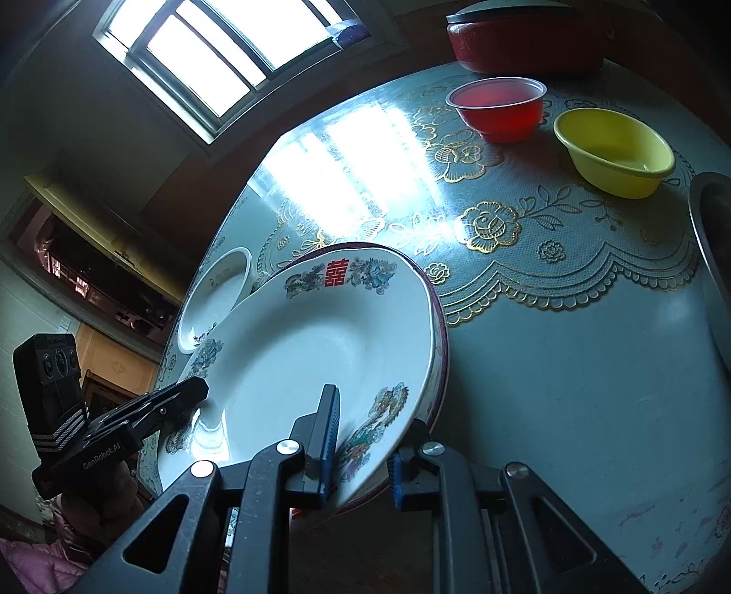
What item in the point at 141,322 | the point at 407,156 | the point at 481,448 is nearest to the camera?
the point at 481,448

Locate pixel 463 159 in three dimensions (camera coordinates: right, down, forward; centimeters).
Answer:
(11.1, -16.9, 25.3)

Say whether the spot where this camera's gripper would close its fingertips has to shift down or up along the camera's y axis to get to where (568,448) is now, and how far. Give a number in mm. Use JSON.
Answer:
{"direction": "down", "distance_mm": 32}

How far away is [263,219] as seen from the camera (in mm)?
426

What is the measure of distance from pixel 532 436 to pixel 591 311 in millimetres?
84

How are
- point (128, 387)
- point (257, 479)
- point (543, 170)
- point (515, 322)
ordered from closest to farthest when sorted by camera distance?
point (257, 479) → point (515, 322) → point (543, 170) → point (128, 387)

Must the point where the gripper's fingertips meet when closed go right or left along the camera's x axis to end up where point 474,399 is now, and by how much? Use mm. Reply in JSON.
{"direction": "right", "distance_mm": 65}

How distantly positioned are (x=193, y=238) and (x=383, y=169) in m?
2.315

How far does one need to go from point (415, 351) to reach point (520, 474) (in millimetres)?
66

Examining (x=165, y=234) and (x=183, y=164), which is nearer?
(x=183, y=164)

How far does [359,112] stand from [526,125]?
43.7cm

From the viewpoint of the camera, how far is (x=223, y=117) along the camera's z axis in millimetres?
1289

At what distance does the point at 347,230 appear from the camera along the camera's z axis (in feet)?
0.939

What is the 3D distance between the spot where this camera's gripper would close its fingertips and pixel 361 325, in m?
0.045

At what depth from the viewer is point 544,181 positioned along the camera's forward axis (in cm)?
18.7

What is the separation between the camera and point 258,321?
21.0 cm

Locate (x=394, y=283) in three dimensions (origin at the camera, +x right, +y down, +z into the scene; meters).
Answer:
(0.019, -0.018, 0.147)

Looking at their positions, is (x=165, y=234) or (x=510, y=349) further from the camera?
(x=165, y=234)

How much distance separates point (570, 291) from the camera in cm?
14.2

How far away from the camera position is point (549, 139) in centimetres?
20.5

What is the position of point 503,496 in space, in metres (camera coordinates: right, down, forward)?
(0.041, 0.051, 0.060)

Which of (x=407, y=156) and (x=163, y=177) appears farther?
(x=163, y=177)

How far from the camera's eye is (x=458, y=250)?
20.3cm

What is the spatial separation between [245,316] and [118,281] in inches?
136.02

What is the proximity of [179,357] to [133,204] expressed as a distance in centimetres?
237.0

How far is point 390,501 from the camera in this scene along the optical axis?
14.0 centimetres

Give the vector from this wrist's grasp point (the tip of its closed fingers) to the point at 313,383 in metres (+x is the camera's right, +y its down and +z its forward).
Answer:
(-0.028, 0.003, 0.033)
